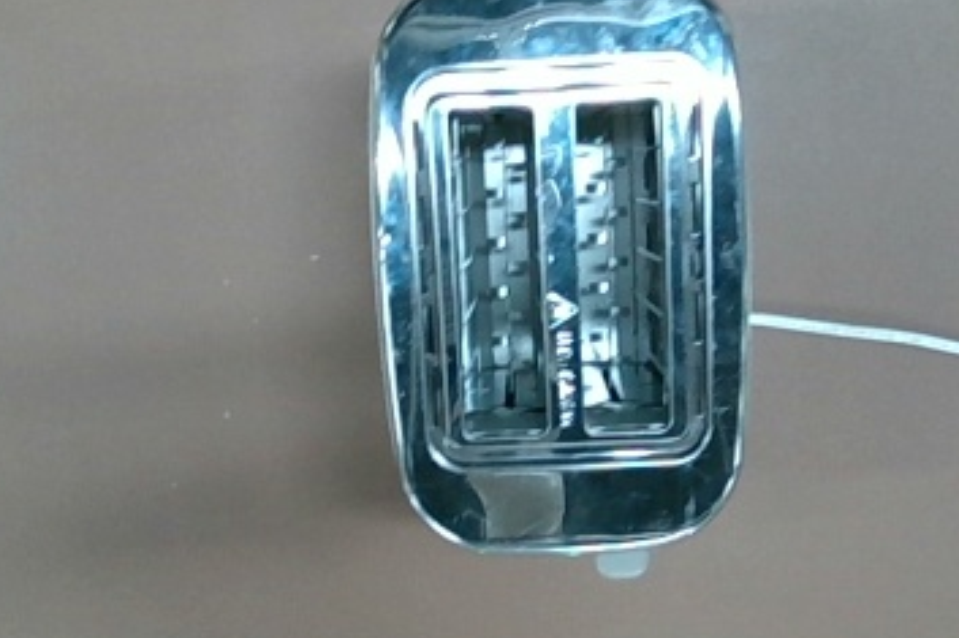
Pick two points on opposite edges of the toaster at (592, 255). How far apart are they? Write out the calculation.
Actual span ≈ 15.2 cm
Endpoints: (378, 261), (742, 251)
Span in the image = √((742 - 378)² + (261 - 251)²) = 364 px
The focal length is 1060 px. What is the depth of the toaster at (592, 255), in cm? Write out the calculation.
Depth = focal length · actual span / span in the image = 1060 · 15.2 / 364 = 44.3 cm
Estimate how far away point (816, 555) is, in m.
0.64
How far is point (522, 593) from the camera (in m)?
0.65
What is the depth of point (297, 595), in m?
0.66
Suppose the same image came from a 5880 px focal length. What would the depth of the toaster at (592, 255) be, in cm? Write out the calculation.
Depth = focal length · actual span / span in the image = 5880 · 15.2 / 364 = 245.5 cm
